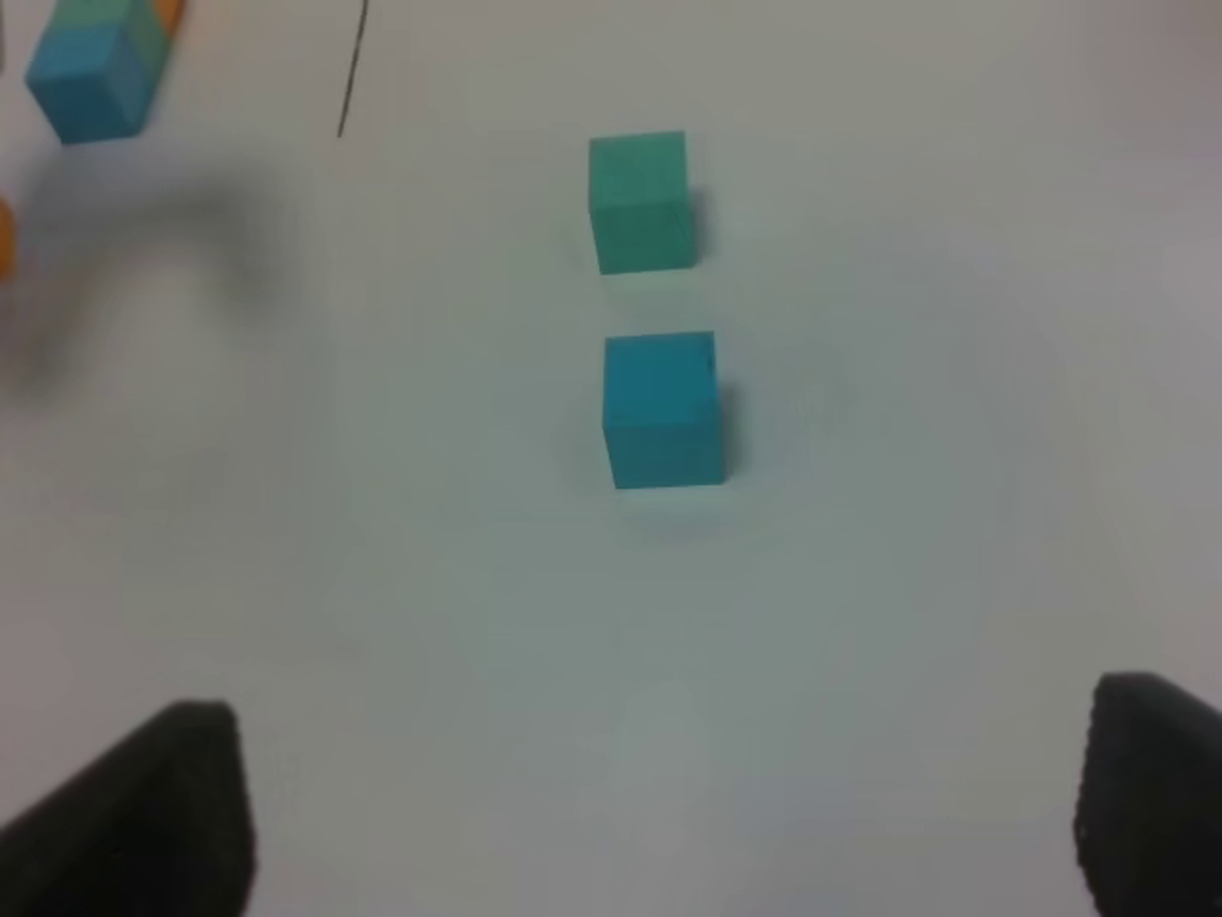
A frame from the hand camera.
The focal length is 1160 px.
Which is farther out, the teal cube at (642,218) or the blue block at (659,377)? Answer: teal cube
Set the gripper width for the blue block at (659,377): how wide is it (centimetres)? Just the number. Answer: 3.7
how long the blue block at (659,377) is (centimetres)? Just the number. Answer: 5.2
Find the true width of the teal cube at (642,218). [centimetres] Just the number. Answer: 3.7
